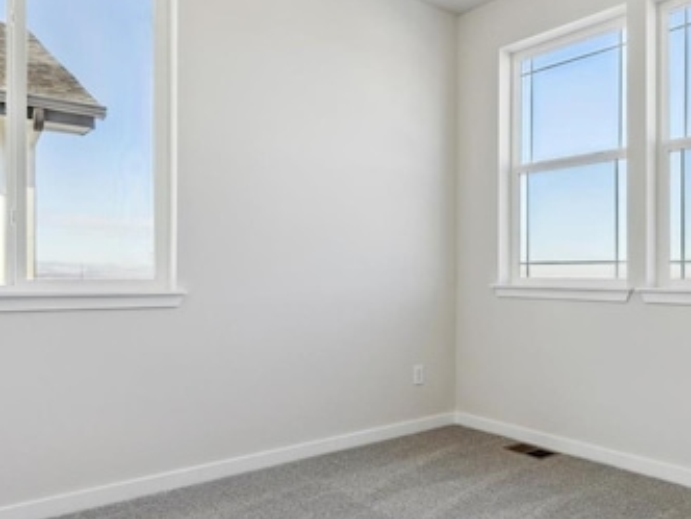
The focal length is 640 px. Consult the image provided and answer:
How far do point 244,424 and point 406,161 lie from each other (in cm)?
182

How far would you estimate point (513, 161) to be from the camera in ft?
13.0

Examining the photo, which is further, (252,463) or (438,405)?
(438,405)

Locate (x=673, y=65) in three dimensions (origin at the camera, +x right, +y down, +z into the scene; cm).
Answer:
(166, -98, 311)

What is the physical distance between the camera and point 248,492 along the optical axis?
299 cm

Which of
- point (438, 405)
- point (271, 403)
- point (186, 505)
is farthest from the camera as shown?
point (438, 405)

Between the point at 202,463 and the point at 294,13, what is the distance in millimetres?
2358

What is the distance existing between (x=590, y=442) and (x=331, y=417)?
1445 mm

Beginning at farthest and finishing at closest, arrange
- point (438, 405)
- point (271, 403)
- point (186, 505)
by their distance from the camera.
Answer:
1. point (438, 405)
2. point (271, 403)
3. point (186, 505)

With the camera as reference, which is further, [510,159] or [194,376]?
[510,159]

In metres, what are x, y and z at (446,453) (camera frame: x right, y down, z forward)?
(0.57, 1.08, 3.50)

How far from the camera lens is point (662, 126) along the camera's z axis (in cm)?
311

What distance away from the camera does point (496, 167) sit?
12.9 ft

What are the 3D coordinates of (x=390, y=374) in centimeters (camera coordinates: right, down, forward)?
(29, 70, 390)

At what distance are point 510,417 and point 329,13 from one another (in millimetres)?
2570

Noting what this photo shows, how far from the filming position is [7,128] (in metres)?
2.87

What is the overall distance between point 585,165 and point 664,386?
4.27 feet

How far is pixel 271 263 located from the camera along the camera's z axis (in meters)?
3.46

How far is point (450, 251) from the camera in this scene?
4.22 meters

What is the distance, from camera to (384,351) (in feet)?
12.7

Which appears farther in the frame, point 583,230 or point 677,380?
point 583,230

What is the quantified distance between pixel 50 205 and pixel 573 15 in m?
2.78

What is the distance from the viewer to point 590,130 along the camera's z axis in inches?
139
